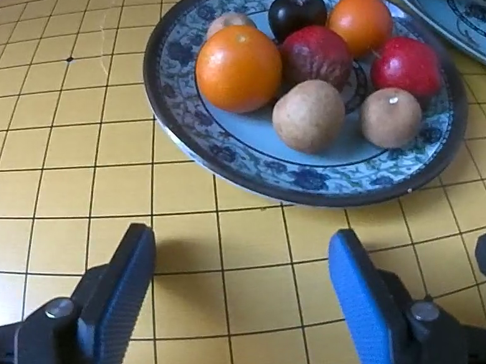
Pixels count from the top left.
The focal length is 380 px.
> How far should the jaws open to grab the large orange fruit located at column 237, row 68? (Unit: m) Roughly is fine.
Approximately 0.03 m.
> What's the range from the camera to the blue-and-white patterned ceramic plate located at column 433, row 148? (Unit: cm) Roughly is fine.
Approximately 14 cm.
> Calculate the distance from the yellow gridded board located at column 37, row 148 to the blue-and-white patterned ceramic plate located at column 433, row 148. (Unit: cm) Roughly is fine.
Approximately 16 cm.
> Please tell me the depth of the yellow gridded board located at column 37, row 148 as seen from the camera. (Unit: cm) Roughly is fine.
Approximately 14 cm.
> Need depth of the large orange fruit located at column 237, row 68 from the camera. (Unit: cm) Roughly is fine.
Approximately 13 cm.
